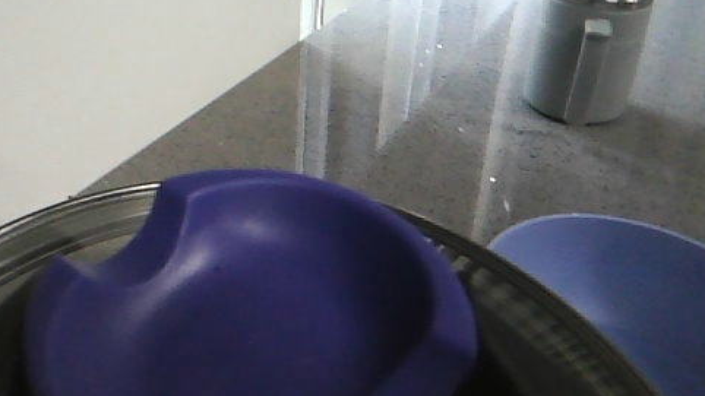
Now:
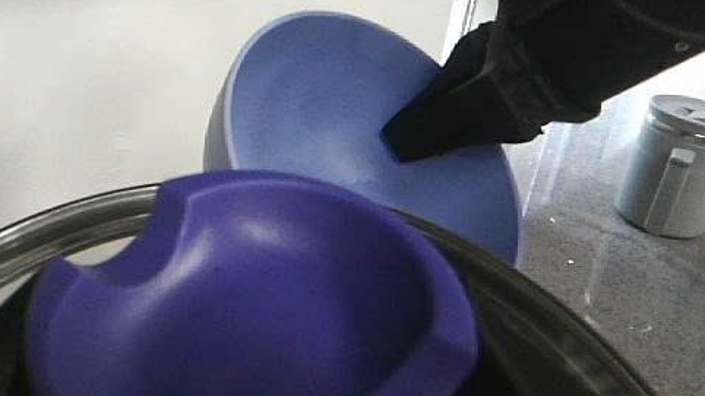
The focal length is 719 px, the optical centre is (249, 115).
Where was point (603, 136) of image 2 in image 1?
[492, 18]
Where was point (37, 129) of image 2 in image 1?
out of view
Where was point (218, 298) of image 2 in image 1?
moved
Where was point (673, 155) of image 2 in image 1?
[588, 29]
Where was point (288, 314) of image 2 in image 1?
moved
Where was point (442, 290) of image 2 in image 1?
on the gripper
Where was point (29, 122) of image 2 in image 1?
out of view
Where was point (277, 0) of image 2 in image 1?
out of view
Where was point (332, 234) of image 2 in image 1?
moved
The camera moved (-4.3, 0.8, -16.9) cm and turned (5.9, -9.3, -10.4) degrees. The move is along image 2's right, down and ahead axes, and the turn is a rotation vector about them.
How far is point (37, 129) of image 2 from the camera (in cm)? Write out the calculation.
Match in image 1: out of view, so can't triangulate
Depth by eye ~ 50.8 cm
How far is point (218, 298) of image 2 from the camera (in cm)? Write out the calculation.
Match in image 1: it moved, so can't triangulate
Depth by eye ~ 9.8 cm
